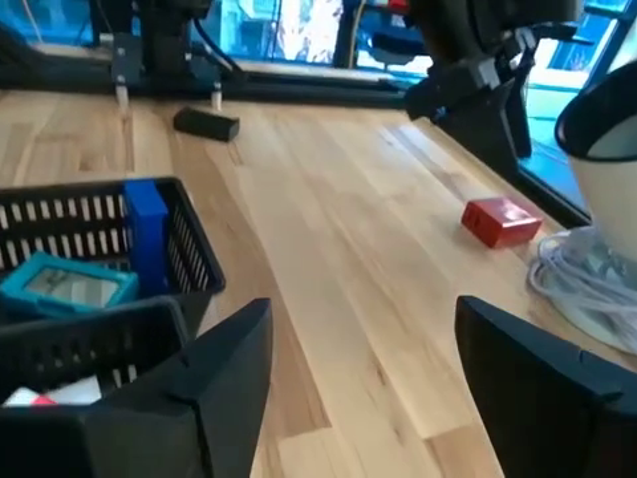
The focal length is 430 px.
**Question:** Would the red charger at [499, 221] go between two walls 6 inches apart? (yes/no)
**Answer:** Yes.

**Question:** The blue block at [145, 205] and the red charger at [499, 221]: which is further from the camera?
**Answer:** The red charger.

**Question:** Say how far the blue block at [145, 205] is from the red charger at [499, 221].
**Answer:** 11.2 inches.

